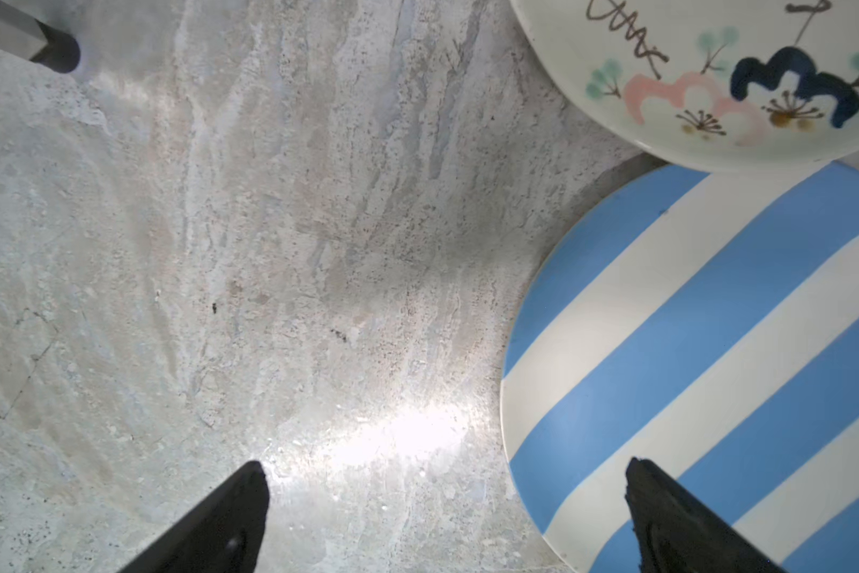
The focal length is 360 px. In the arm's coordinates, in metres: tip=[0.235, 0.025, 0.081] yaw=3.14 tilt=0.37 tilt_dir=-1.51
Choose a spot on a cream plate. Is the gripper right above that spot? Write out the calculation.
Cream plate: at (723, 51)
Going straight down, the gripper lands at: (445, 372)
Gap right in the picture ≈ 0.114 m
Gap up in the picture ≈ 0.129 m
Picture right, in the arm's axes = (cos(yaw), sin(yaw)) = (cos(3.14), sin(3.14)) = (-1.000, 0.002)
Picture up, in the arm's axes = (-sin(yaw), cos(yaw)) = (-0.002, -1.000)
Move = gap right × picture right + gap up × picture up = 0.114 × (-1.000, 0.002) + 0.129 × (-0.002, -1.000) = (-0.114, -0.129) m
Goal = tip + move = (0.235, 0.025) + (-0.114, -0.129) = (0.121, -0.104) m
Length of the move = √((-0.114)² + (-0.129)²) = 0.172 m
Lined up (within 0.02 m)? 0.172 ≥ 0.02, so no
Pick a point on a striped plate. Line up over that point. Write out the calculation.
Striped plate: at (723, 347)
Going straight down, the gripper lands at: (445, 372)
Gap right in the picture ≈ 0.125 m
Gap up in the picture ≈ 0.011 m
Picture right, in the arm's axes = (cos(yaw), sin(yaw)) = (cos(3.14), sin(3.14)) = (-1.000, 0.002)
Picture up, in the arm's axes = (-sin(yaw), cos(yaw)) = (-0.002, -1.000)
Move = gap right × picture right + gap up × picture up = 0.125 × (-1.000, 0.002) + 0.011 × (-0.002, -1.000) = (-0.125, -0.011) m
Goal = tip + move = (0.235, 0.025) + (-0.125, -0.011) = (0.110, 0.014) m
Length of the move = √((-0.125)² + (-0.011)²) = 0.125 m
Lined up already (within 0.02 m)? 0.125 ≥ 0.02, so no
